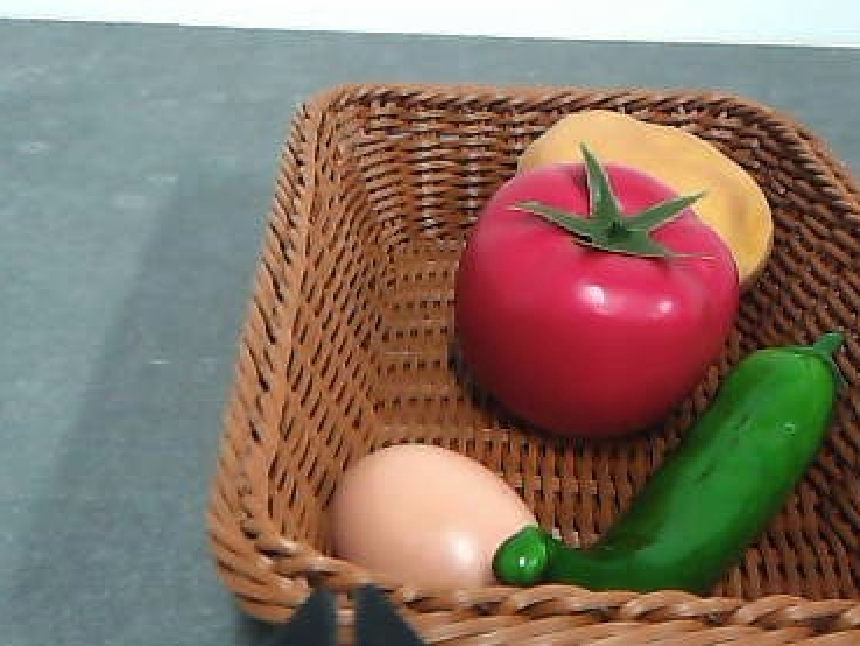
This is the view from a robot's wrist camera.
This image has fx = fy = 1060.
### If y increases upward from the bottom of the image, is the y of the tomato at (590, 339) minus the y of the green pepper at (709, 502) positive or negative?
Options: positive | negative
positive

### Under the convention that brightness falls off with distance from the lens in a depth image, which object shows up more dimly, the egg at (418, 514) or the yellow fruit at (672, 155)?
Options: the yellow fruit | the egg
the yellow fruit

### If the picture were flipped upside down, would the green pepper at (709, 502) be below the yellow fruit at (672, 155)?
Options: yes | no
no

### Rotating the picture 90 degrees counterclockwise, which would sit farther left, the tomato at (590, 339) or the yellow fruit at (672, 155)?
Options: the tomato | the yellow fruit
the yellow fruit

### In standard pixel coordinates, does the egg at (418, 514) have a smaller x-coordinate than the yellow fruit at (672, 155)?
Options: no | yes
yes

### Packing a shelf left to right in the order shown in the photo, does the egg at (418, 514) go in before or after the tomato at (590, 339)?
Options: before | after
before

